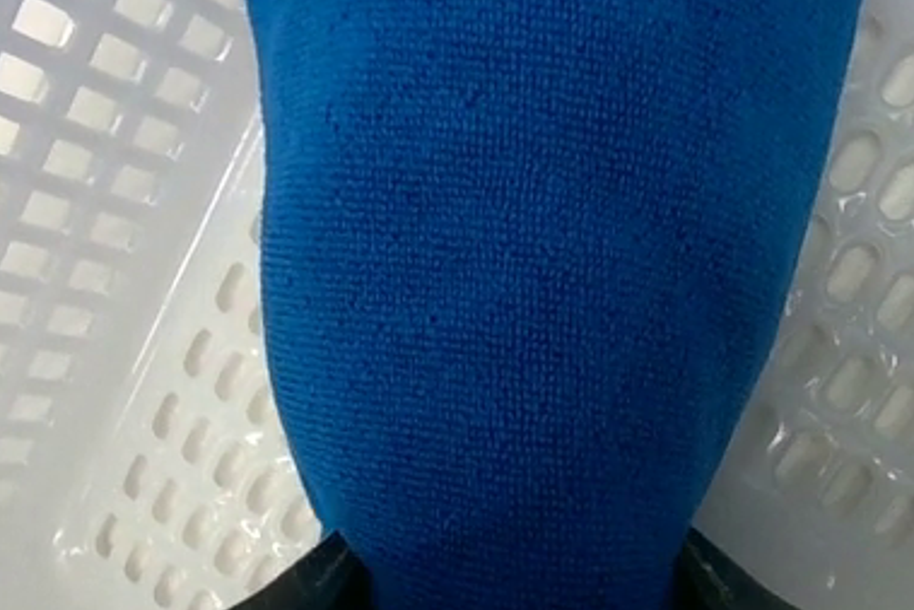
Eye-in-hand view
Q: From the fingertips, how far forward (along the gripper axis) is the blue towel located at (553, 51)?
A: 0.013 metres
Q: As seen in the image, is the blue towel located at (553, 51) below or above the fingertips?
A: above
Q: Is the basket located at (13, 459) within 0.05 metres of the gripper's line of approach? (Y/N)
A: N
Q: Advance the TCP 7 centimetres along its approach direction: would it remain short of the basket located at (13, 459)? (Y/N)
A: N
